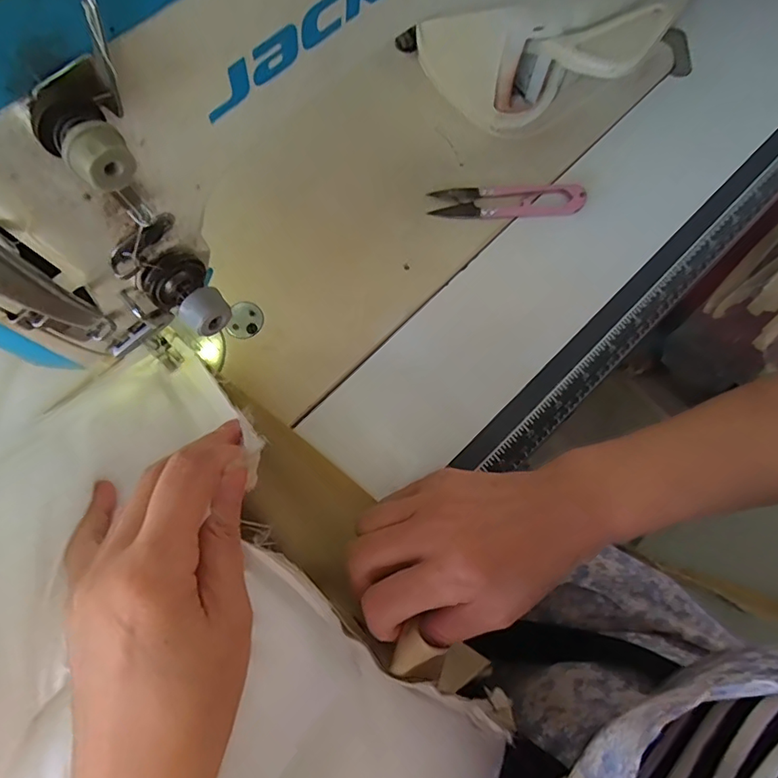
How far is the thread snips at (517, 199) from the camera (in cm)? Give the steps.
Opposite edges: (429, 210), (584, 205)
Real size ~ 10.2 cm
Size in pixels = sqrt((584 - 429)**2 + (210 - 205)**2) = 155 px
Focal length ~ 510 px
Depth = focal length * real size / size in pixels = 510 * 10.2 / 155 = 33.6 cm
